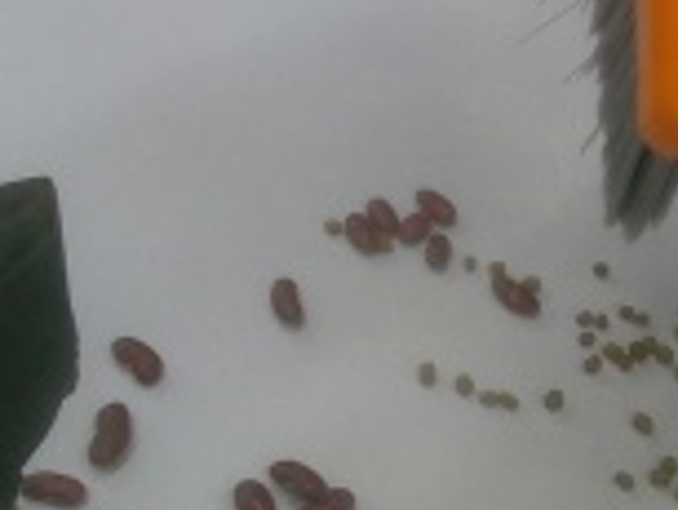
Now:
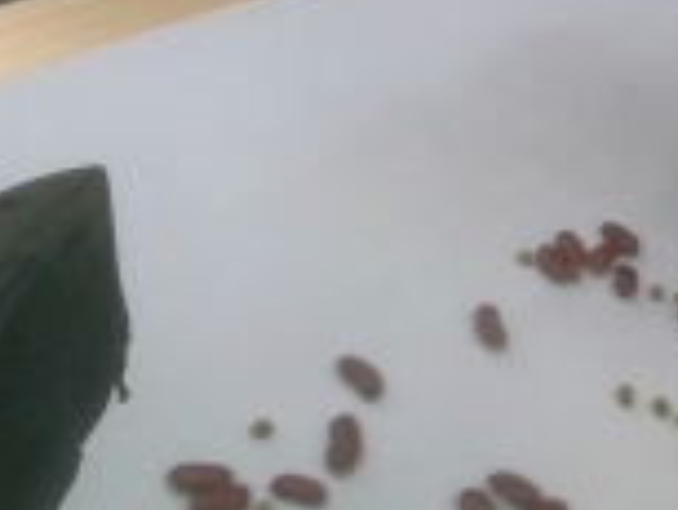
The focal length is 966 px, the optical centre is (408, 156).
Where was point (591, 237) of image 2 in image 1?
[405, 205]
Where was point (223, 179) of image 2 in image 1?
[5, 143]
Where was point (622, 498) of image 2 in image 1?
[415, 485]
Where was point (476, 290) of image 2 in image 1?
[276, 263]
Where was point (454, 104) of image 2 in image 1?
[272, 63]
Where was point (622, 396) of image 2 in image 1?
[423, 375]
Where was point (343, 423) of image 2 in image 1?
[113, 412]
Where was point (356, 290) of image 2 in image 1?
[144, 264]
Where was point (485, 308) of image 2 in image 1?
[283, 282]
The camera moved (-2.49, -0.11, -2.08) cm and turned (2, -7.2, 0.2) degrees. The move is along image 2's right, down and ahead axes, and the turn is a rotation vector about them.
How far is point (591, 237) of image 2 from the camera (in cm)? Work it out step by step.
Same point in image 1: (405, 205)
Lens distortion: small
Without the rotation = (405, 205) rotated by (-2, 7.2, -0.2) degrees = (527, 239)
Parallax in x = 527 − 591 = -64 px
Pixels from centre = 527 − 408 = 119 px
Depth = (focal length × move right − pixels from centre × move ahead) / parallax = (966 × (-2.49) − 119 × (-2.08)) / (-64) = (-2405.34 − (-247.52)) / (-64) = -2157.82 / (-64) = 33.7 cm
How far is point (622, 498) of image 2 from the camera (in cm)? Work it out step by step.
Same point in image 1: (415, 485)
Lens distortion: small
Without the rotation = (415, 485) rotated by (-2, 7.2, -0.2) degrees = (539, 526)
Parallax in x = 539 − 622 = -83 px
Pixels from centre = 539 − 408 = 131 px
Depth = (focal length × move right − pixels from centre × move ahead) / parallax = (966 × (-2.49) − 131 × (-2.08)) / (-83) = (-2405.34 − (-272.48)) / (-83) = -2132.86 / (-83) = 25.7 cm
